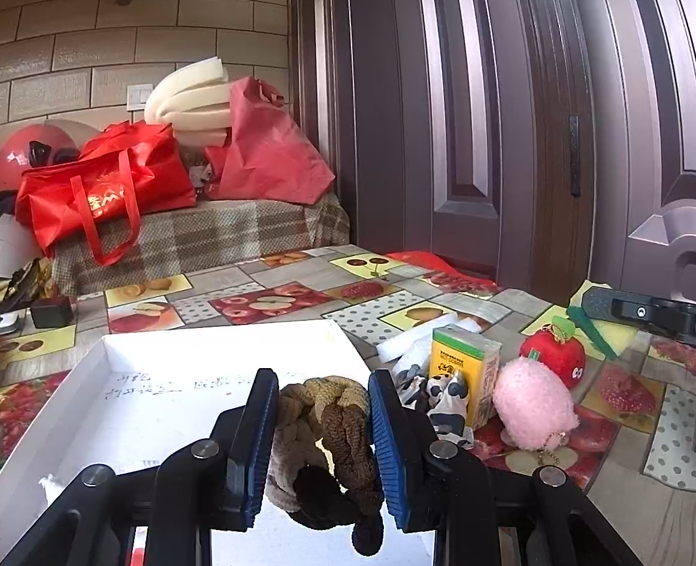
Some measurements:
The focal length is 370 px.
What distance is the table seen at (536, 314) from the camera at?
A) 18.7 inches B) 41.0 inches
A
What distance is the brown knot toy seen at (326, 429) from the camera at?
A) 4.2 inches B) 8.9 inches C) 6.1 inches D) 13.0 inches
A
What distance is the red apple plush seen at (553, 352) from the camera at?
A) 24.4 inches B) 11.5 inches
B
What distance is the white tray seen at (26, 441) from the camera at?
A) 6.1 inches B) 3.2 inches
A
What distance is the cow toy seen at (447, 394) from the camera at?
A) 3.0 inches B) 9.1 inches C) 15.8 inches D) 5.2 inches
B
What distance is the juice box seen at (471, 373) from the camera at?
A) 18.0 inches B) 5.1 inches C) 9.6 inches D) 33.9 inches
C
